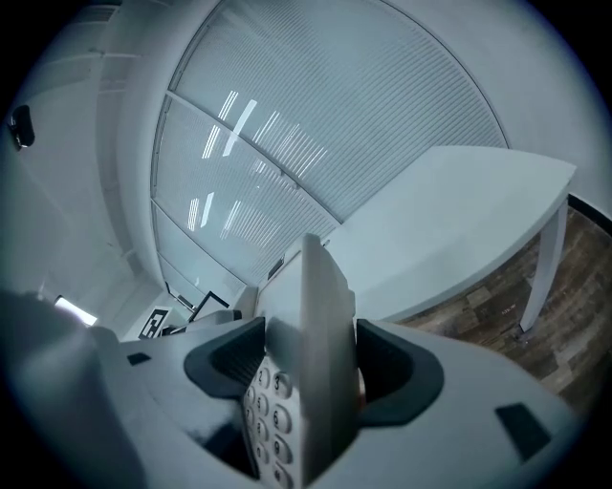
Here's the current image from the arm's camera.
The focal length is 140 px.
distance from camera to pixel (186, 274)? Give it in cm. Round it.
roughly 175 cm
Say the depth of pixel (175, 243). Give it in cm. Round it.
roughly 138 cm
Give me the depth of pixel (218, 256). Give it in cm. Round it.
roughly 127 cm
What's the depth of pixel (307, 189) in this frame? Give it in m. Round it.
roughly 0.77 m
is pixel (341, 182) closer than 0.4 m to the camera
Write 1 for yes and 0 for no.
0
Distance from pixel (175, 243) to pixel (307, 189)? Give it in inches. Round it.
roughly 68 in
